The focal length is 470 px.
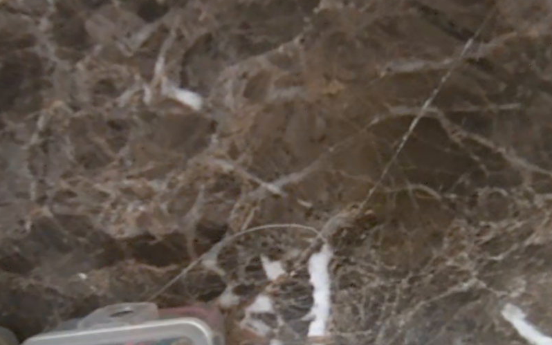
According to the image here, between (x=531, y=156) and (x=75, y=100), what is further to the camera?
(x=75, y=100)

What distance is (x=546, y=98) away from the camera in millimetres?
115

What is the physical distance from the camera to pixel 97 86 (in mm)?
136

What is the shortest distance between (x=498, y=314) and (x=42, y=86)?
13.8cm

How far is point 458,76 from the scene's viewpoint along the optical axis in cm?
11.8

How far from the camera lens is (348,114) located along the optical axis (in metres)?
0.124

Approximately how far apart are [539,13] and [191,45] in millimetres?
89

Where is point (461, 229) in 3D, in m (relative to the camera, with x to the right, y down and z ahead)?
(0.052, 0.015, 0.121)

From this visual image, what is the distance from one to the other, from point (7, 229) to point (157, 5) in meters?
0.073

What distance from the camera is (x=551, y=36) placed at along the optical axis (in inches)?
4.46

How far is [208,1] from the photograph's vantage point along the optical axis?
0.422 ft

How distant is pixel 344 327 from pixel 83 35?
0.331 ft

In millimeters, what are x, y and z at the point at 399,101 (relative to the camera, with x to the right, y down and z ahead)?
(33, -17, 122)

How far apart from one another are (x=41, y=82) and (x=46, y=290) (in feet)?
0.179

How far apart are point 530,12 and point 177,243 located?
4.33 inches

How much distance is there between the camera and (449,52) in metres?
0.118

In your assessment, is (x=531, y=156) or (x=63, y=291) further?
(x=63, y=291)

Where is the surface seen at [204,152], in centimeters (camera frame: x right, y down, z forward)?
(-1.8, -0.4, 13.3)

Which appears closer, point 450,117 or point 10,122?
point 450,117

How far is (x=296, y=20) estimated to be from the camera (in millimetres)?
125

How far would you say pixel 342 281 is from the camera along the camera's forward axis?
12.9 centimetres
